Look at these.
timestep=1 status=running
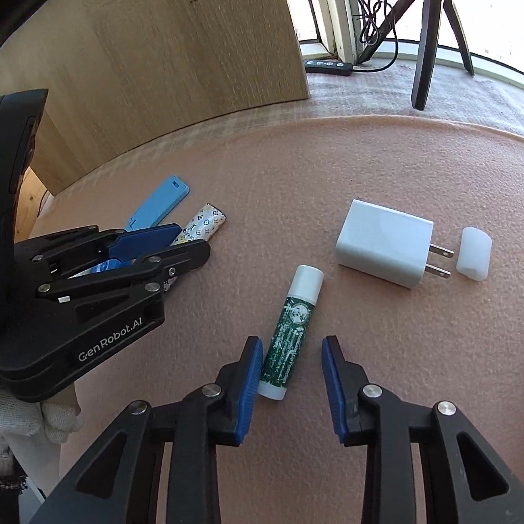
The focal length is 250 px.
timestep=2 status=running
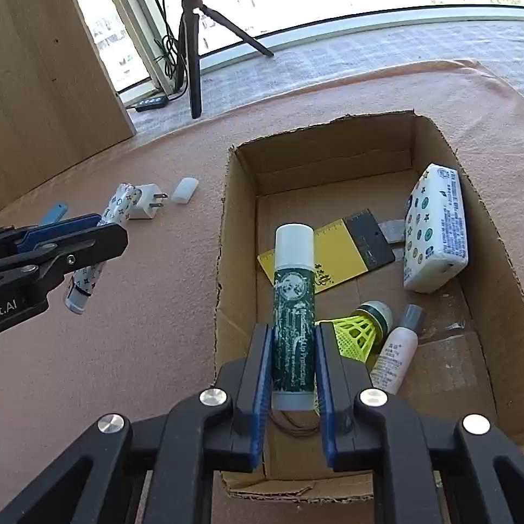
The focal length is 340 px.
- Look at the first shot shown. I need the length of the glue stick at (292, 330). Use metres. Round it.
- Roughly 0.07 m.
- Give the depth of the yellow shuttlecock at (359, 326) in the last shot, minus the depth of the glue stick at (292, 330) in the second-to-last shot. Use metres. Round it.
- 0.07 m.
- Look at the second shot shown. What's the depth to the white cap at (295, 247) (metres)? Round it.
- Roughly 0.13 m.
